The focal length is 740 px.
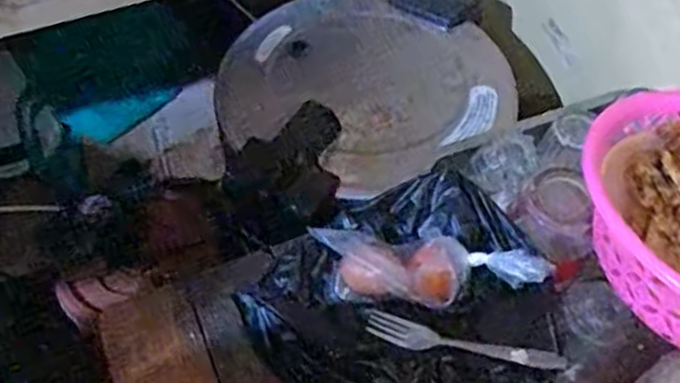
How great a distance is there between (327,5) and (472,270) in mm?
514

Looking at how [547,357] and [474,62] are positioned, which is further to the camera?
[474,62]

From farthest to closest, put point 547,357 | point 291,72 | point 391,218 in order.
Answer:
point 291,72 → point 391,218 → point 547,357

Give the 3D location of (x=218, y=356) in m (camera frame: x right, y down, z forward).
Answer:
(-0.105, 0.144, 0.646)

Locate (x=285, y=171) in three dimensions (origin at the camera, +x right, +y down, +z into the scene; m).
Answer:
(-0.063, -0.023, 0.853)

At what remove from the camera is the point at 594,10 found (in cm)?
94.6

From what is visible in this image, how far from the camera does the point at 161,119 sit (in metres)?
1.517

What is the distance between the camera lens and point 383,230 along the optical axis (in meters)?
0.690

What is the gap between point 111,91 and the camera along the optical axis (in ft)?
4.966

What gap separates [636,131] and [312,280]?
300 mm

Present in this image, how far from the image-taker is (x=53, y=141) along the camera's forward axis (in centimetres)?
152.8

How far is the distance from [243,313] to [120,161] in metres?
0.981

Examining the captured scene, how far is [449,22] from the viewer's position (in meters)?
0.974

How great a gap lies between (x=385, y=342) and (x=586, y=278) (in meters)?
0.178

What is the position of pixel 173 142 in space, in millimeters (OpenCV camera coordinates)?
(-342, -100, 1529)

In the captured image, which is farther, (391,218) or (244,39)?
(244,39)

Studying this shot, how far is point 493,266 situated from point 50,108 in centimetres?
116.0

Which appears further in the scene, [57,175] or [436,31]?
[57,175]

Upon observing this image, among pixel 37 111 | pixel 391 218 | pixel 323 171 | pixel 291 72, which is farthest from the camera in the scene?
pixel 37 111

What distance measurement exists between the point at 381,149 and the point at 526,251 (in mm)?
295

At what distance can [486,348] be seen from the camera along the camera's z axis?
0.607 meters

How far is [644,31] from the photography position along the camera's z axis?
0.854 metres

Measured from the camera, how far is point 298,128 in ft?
2.790
